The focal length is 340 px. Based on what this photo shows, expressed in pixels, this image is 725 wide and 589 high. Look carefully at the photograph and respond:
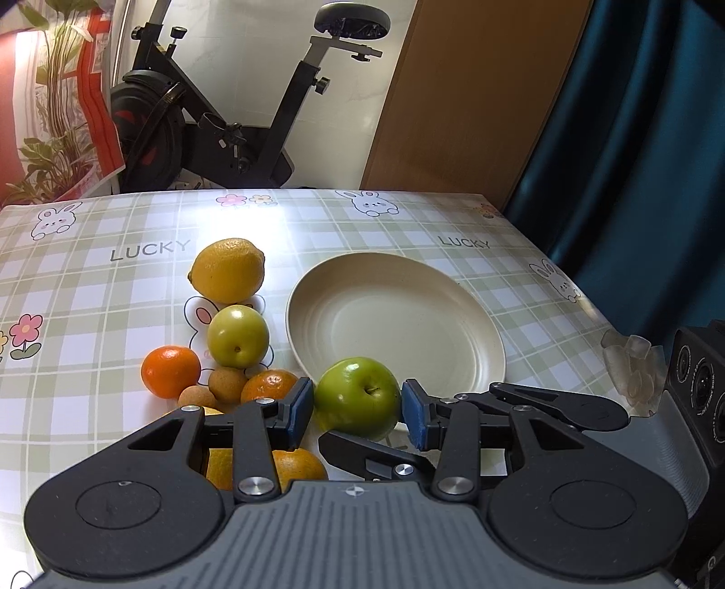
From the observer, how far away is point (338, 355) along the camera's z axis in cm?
26.7

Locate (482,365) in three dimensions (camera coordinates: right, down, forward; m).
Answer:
(0.111, 0.052, 0.282)

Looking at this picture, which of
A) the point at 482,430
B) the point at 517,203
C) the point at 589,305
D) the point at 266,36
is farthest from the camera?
the point at 266,36

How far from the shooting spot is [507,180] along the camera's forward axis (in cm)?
61.7

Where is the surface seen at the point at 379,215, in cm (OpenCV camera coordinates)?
(3.2, -12.5, 45.5)

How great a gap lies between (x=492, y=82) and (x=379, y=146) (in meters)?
0.257

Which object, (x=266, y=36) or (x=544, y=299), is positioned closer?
(x=544, y=299)

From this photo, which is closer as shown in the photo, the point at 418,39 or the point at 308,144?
the point at 418,39

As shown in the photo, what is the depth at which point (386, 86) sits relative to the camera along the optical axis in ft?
3.282

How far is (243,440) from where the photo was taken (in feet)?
0.259

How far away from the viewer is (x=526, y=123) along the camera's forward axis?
0.526 meters

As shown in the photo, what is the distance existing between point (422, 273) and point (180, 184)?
1190mm

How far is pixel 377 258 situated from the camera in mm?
337

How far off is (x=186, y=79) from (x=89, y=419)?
3.407 feet

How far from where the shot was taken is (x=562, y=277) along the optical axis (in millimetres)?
476

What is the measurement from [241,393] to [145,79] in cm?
111.2

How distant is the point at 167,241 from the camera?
0.319 meters

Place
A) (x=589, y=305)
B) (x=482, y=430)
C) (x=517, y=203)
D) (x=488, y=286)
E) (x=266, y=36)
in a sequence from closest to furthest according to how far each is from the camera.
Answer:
1. (x=482, y=430)
2. (x=488, y=286)
3. (x=589, y=305)
4. (x=517, y=203)
5. (x=266, y=36)

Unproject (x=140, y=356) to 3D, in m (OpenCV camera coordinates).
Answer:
(-0.166, 0.038, 0.221)

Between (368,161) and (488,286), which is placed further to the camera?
(368,161)

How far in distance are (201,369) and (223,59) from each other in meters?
1.265

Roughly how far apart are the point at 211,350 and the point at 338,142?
114.5cm

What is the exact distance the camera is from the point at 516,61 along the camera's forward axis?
0.446m
